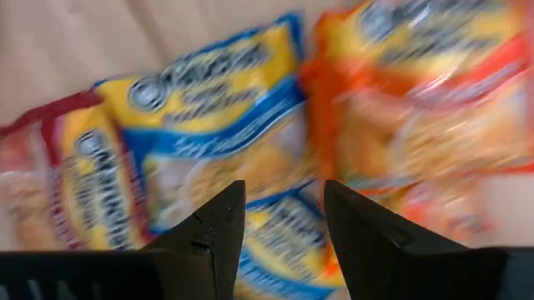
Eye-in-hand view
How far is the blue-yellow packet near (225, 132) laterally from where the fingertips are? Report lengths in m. 0.039 left
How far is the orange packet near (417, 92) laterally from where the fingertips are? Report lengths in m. 0.072 right
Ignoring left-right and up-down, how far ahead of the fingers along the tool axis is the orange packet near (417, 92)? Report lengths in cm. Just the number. 5.4
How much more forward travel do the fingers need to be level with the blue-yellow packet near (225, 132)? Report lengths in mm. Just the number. 84
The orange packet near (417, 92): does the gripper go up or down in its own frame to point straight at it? up
